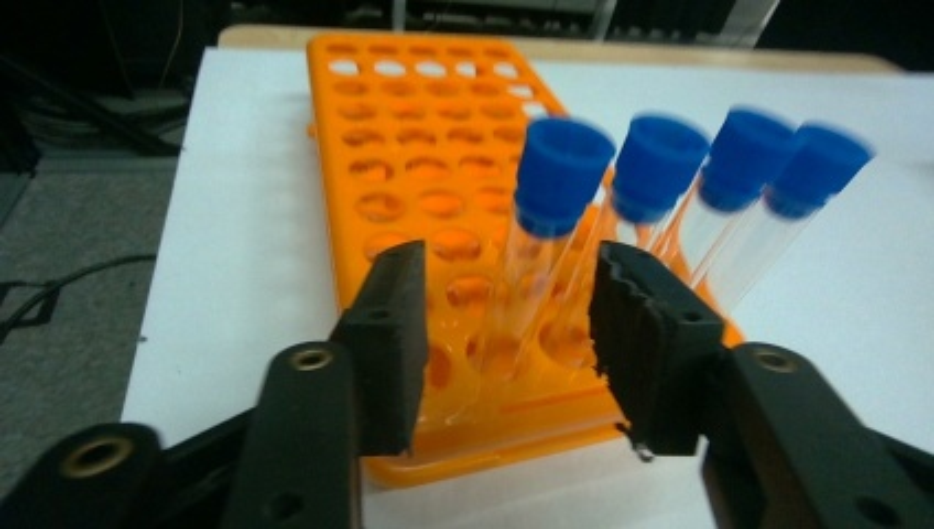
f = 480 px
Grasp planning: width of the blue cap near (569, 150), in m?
0.014 m.

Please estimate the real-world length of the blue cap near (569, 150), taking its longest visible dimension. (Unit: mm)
23 mm.

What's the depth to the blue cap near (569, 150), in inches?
3.5 in.

